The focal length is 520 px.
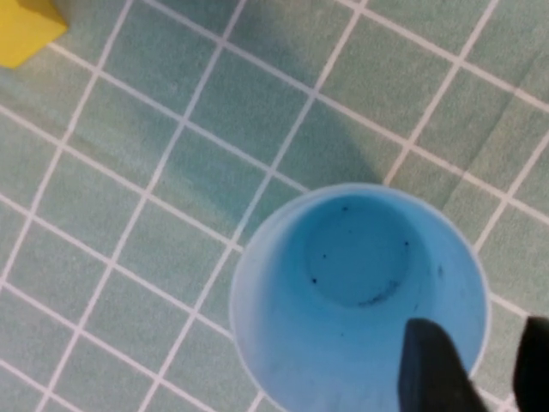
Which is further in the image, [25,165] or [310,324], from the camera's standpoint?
[25,165]

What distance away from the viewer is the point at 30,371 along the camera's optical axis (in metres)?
0.292

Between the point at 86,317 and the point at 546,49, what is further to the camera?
the point at 86,317

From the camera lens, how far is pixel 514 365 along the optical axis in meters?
0.253

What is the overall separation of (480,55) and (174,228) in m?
0.169

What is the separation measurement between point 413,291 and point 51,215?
0.189 meters

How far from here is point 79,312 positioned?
0.925 ft

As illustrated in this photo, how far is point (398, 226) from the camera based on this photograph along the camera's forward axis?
0.815ft

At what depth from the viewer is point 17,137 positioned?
274 millimetres

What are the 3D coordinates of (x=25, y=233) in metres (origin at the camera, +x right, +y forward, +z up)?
(-0.130, 0.280, -0.011)

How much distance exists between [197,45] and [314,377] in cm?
16.4

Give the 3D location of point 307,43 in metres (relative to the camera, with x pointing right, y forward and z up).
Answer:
(0.019, 0.249, 0.081)

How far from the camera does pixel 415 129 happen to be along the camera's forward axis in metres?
0.246

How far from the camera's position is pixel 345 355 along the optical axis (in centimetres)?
21.4

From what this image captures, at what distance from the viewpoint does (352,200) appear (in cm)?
25.0

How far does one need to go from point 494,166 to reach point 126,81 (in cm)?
18.3

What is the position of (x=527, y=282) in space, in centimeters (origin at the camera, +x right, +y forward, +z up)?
(12.3, 24.7, -3.4)

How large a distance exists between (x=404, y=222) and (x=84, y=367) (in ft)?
0.616

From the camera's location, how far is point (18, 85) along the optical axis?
0.271 m

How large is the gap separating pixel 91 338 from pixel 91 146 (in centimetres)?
10.4
